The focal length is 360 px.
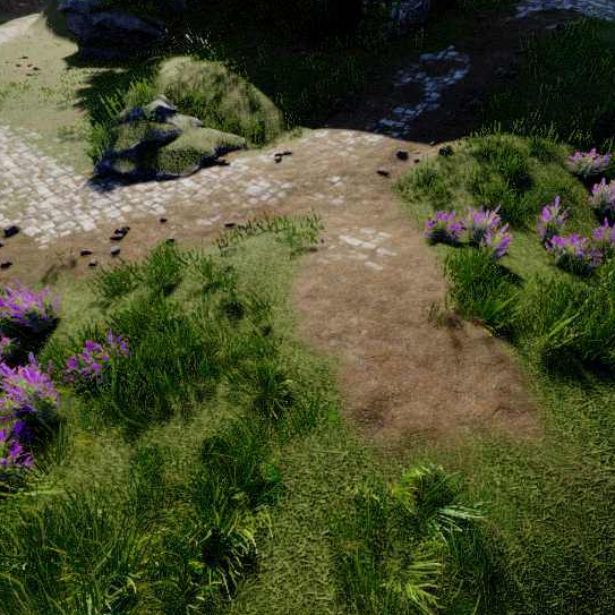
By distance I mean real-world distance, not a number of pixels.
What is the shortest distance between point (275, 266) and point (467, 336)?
10.6 feet

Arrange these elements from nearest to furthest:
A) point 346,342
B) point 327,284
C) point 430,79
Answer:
point 346,342
point 327,284
point 430,79

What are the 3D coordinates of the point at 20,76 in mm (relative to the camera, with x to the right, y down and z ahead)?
(-15281, -12344, 19257)

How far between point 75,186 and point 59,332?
6278 mm

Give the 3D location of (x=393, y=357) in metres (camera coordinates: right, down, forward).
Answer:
(1.05, 0.60, 4.40)

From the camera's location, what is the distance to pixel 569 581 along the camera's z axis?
3.00 metres

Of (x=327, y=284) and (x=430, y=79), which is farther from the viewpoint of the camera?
(x=430, y=79)

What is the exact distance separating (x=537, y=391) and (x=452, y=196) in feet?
16.9

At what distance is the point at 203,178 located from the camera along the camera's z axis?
1008cm

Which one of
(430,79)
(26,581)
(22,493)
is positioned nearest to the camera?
(26,581)

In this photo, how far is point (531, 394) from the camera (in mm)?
3966

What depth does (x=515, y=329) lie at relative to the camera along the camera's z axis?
15.1 feet

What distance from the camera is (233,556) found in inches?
111

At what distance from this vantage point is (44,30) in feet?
94.9

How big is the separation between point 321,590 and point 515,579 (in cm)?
159

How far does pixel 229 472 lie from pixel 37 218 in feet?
28.6

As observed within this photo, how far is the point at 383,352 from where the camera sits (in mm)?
4452

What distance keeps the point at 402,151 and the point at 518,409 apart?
7.88 m

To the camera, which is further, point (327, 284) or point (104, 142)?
point (104, 142)

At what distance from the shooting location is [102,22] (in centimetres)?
2092

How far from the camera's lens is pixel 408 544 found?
3.07 m

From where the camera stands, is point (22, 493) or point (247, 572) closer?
point (247, 572)

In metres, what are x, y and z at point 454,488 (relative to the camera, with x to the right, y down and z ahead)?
(1.36, 1.67, 3.37)
